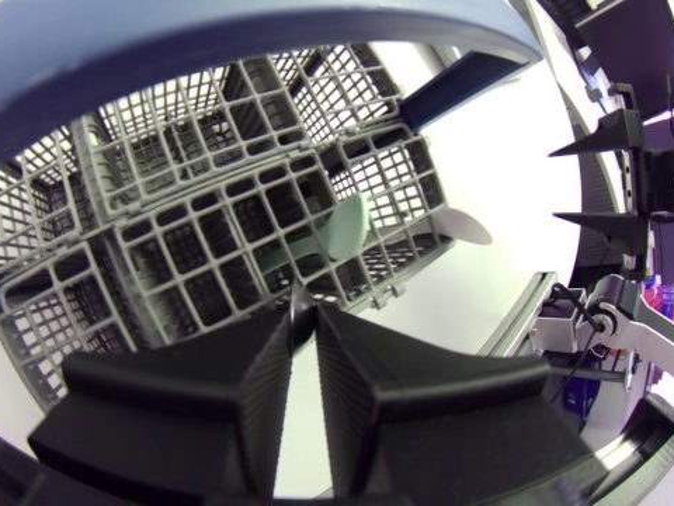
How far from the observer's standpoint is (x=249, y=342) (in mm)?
64

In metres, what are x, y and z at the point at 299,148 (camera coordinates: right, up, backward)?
(-0.015, 0.044, -0.128)

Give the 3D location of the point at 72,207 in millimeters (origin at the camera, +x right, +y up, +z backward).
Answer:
(-97, 15, -86)

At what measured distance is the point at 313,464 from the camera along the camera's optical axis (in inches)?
9.87

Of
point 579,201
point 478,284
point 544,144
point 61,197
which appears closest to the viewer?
point 61,197

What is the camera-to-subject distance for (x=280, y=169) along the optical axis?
0.13 m

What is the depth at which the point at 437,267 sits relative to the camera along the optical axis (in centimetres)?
32.5

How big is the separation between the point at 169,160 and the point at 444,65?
39.6 centimetres

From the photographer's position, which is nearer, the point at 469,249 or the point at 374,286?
the point at 374,286

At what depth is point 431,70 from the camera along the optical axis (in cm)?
34.9

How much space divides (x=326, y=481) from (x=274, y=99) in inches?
12.68

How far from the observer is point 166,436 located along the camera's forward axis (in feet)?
0.11

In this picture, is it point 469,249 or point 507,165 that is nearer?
point 469,249

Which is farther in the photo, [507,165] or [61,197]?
[507,165]

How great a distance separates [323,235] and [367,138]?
0.05 m

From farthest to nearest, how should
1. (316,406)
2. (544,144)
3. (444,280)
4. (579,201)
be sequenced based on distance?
(579,201), (544,144), (444,280), (316,406)

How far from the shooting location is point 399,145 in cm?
15.2

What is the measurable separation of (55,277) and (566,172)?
2.532 ft

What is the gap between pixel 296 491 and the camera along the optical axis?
241mm

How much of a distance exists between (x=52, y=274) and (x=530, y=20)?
1.27 meters

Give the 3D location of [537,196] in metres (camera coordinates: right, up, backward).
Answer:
(0.336, 0.087, -0.449)

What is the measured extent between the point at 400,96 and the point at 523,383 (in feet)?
0.49

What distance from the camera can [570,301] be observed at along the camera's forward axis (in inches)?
13.33
